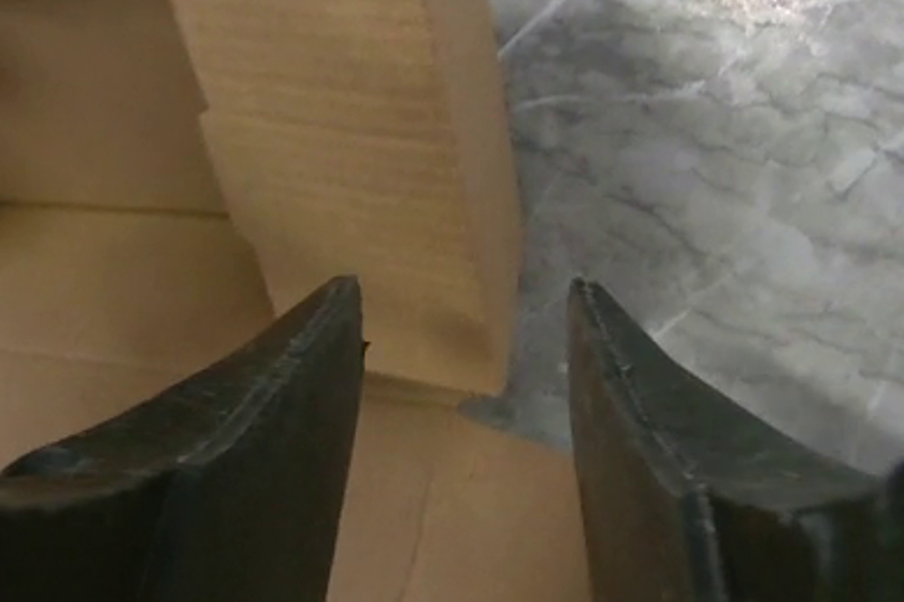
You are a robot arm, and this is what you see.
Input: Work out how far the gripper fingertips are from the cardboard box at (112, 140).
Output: It measures 0.123 metres.
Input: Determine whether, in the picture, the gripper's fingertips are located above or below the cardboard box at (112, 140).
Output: The gripper's fingertips appear below the cardboard box at (112, 140) in the picture.
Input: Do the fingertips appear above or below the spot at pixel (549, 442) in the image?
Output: The fingertips appear above the spot at pixel (549, 442) in the image.
